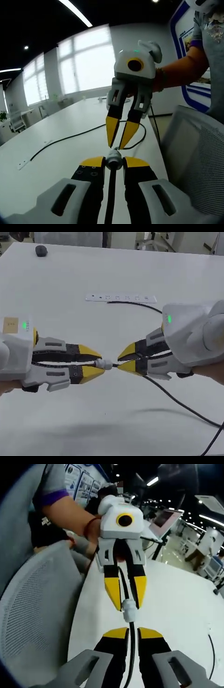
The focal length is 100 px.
Query: How far off is the gland seen at (129,610) from whoever took this picture? Tell me briefly.
Result: Estimated at 12.9 cm.
Query: Tell me the distance between the camera and pixel (206,527). Tell me briefly.
Result: Estimated at 308.3 cm.
Query: What's the distance between the gland seen at (129,610) and pixel (183,517)? Tell me briefly.
Result: 669.6 cm or so.
Query: What's the depth to pixel (137,587)? Tell me briefly.
Result: Its depth is about 15.8 cm.
Query: Check which of pixel (115,535) and pixel (181,530) is farther from the camera. Tell me briefly.
Result: That's pixel (181,530).
Query: Pixel (128,541) or pixel (183,517): which one is nearer the camera? Tell me briefly.
Result: Pixel (128,541) is closer to the camera.
Query: Please tell me the depth of pixel (57,571) as seen from the camera. Tell me briefly.
Result: Close to 25.4 cm.
